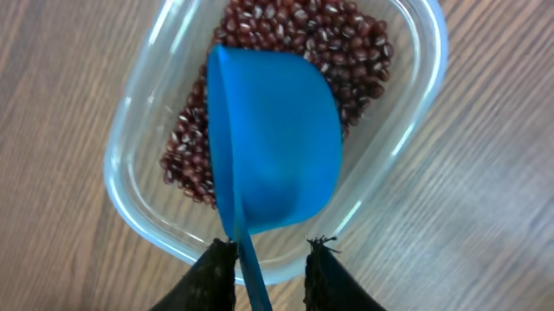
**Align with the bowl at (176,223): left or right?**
left

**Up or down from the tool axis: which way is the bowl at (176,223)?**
down

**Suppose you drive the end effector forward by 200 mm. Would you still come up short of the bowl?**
no

